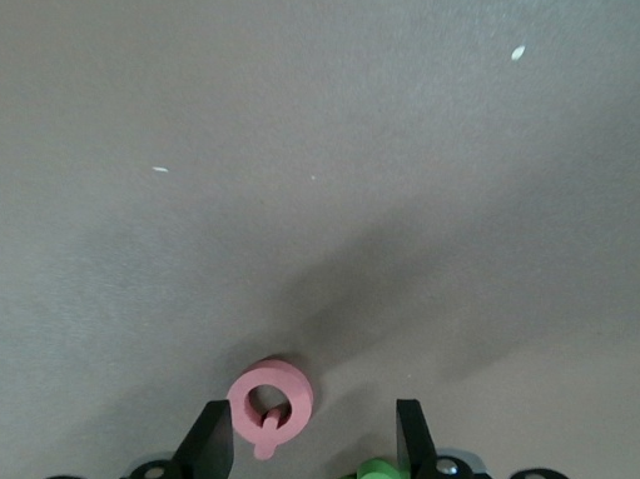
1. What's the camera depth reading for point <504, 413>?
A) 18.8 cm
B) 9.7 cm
A) 18.8 cm
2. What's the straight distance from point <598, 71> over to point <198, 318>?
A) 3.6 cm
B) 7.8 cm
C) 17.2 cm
C) 17.2 cm
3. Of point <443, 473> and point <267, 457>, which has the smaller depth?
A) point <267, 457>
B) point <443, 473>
B) point <443, 473>
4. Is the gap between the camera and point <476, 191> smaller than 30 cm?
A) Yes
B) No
A) Yes
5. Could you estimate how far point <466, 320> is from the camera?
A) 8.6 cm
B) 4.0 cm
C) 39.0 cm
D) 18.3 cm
D) 18.3 cm
